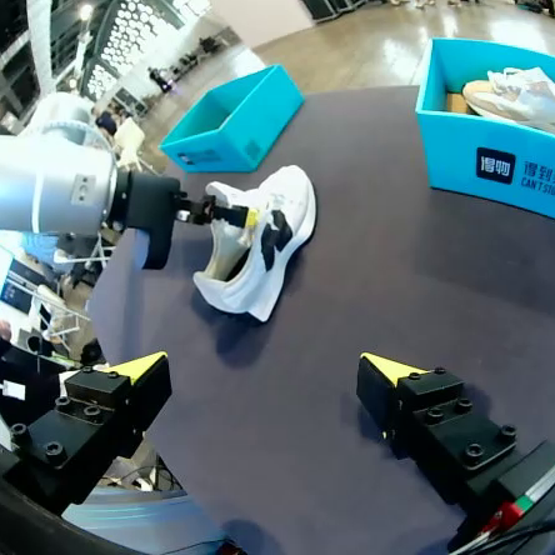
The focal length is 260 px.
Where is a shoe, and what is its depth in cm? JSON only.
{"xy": [285, 201], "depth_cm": 41.1}
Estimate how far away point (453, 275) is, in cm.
27.5
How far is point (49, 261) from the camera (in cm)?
242.9
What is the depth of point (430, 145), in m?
0.271
